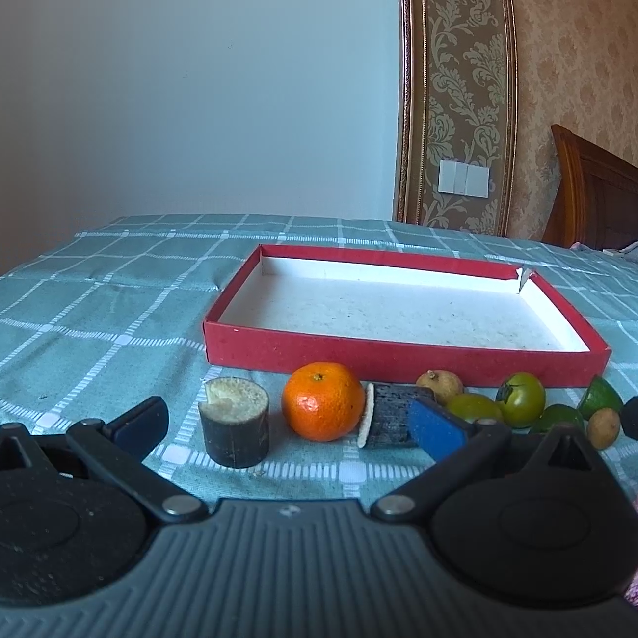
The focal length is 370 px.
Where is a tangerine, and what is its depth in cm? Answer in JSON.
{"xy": [323, 399], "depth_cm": 17.6}
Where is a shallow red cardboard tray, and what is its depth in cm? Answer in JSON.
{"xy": [239, 344], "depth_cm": 23.6}
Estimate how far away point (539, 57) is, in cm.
78.5
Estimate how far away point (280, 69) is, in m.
0.76
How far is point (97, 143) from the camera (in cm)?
77.3
